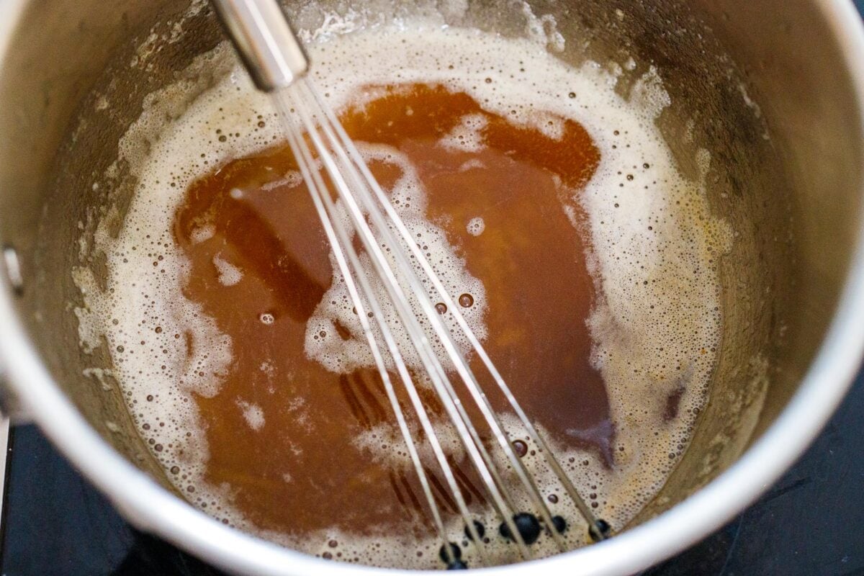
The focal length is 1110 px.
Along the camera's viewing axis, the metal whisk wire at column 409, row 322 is 10.4 inches out.
